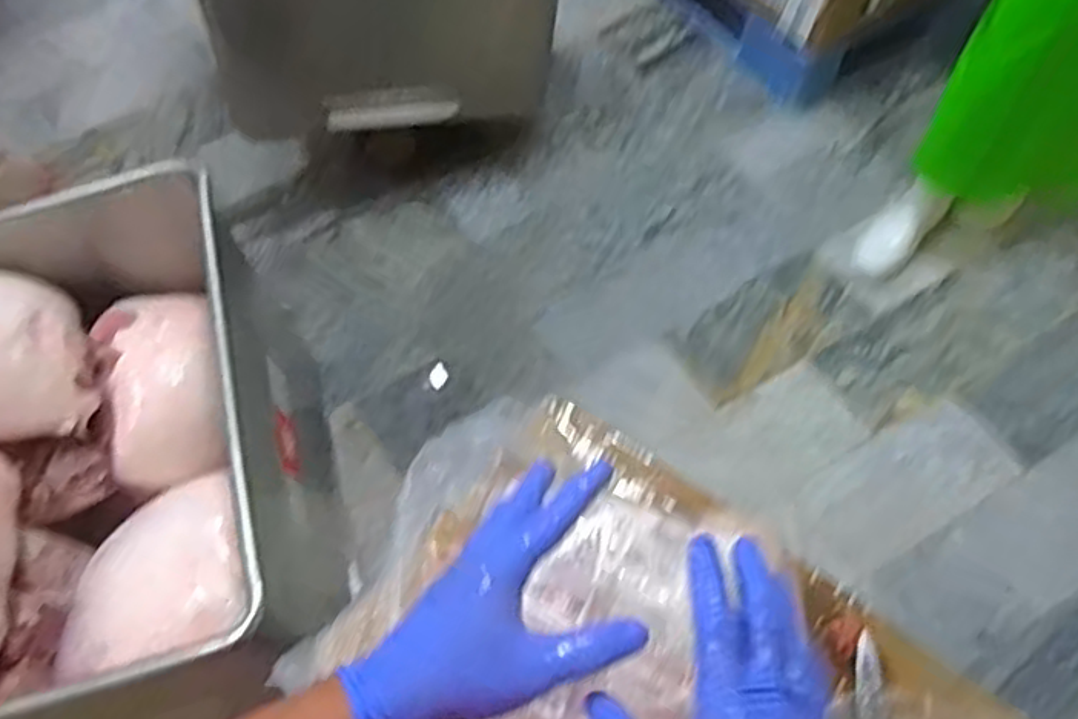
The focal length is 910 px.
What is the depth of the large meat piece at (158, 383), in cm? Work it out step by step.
Edge pixels: (147, 294), (170, 488)
Physical size ~ 27.4 cm
Size in the image = sqrt((170 - 147)**2 + (488 - 294)**2) = 195 px
Depth = focal length * physical size / size in the image = 910 * 27.4 / 195 = 127.9 cm
